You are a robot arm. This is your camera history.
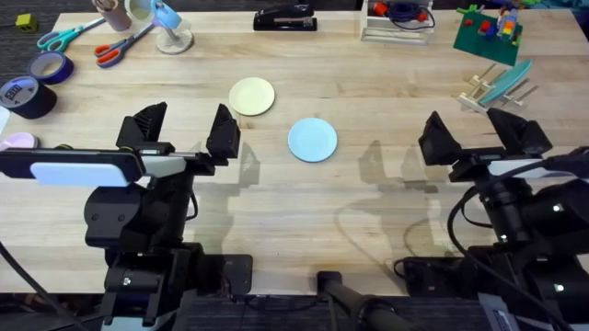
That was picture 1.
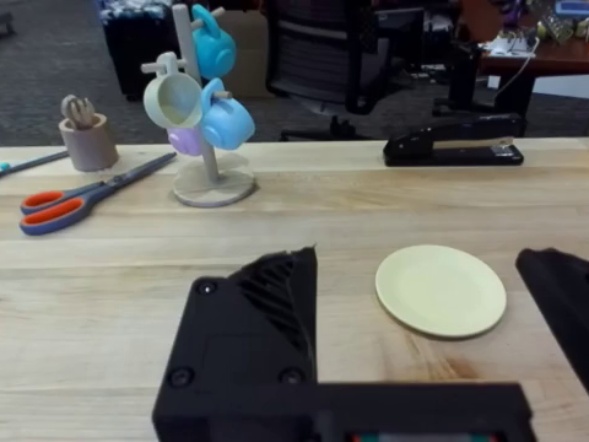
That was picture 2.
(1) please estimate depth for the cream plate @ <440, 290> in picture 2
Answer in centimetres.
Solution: 40.0
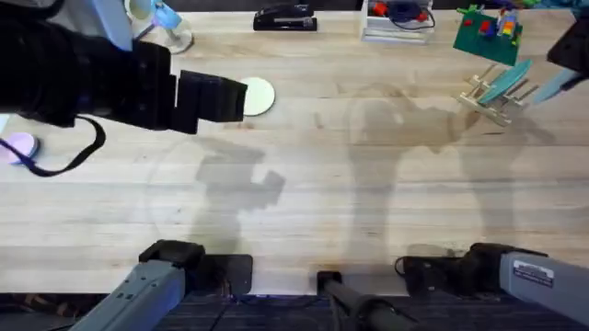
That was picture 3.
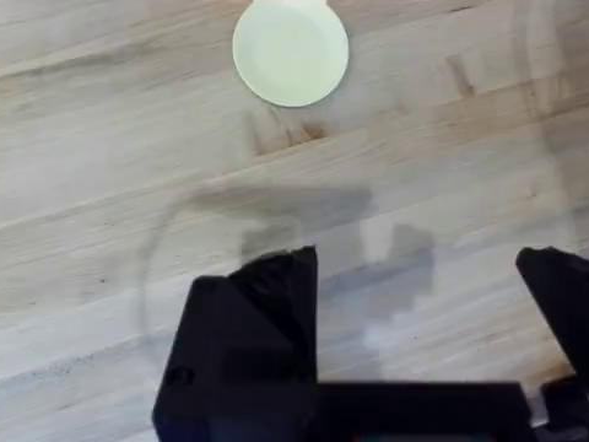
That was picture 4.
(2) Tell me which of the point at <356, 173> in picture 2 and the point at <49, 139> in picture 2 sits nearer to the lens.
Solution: point at <356, 173> in picture 2
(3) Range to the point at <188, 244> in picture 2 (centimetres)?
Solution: 47.8
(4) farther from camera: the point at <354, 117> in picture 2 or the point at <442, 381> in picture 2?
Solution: point at <354, 117> in picture 2
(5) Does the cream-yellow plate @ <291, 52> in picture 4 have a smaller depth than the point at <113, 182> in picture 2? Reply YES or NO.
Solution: YES
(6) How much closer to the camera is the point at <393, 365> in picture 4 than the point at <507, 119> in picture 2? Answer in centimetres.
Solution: 10.9
